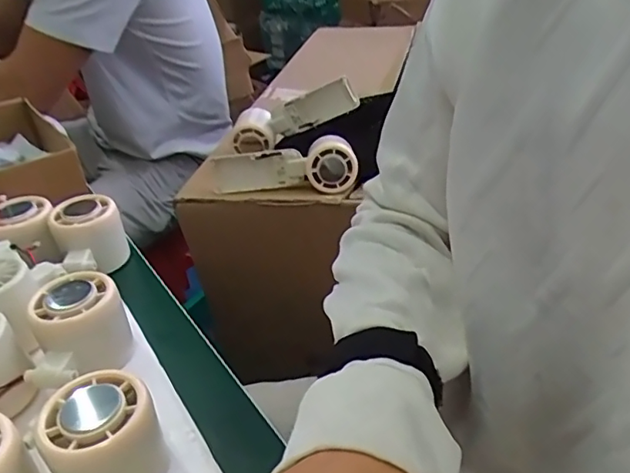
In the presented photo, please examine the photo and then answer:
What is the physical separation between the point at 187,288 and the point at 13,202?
106.5 cm

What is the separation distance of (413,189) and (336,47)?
2.598 ft

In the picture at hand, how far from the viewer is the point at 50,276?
1.324 ft

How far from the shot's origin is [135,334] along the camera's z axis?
400 mm

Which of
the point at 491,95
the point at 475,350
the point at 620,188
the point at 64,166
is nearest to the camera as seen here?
the point at 620,188

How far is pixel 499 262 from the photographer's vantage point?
27.1cm

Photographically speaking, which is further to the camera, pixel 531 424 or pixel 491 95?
pixel 531 424

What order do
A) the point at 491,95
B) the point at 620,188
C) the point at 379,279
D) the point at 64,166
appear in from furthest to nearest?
the point at 64,166
the point at 379,279
the point at 491,95
the point at 620,188

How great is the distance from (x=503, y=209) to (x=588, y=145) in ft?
0.17

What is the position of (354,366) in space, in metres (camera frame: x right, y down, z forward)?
(0.020, 0.064, 0.266)

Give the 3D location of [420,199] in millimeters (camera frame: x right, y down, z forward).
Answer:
(69, -24, 353)

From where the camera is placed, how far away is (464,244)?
0.919 ft

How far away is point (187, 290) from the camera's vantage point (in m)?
1.52

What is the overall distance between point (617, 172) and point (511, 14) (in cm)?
7.9

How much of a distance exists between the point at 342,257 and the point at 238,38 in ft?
4.48

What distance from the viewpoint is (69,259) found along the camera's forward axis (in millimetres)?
439

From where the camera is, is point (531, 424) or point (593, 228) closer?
point (593, 228)

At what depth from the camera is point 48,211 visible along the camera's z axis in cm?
46.6

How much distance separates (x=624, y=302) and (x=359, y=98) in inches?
18.88

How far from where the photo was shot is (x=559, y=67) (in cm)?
22.2

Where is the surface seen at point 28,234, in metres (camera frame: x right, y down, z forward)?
(-0.235, -0.002, 0.443)

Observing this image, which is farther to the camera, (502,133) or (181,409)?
(181,409)

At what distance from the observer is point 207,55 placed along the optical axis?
0.96 metres
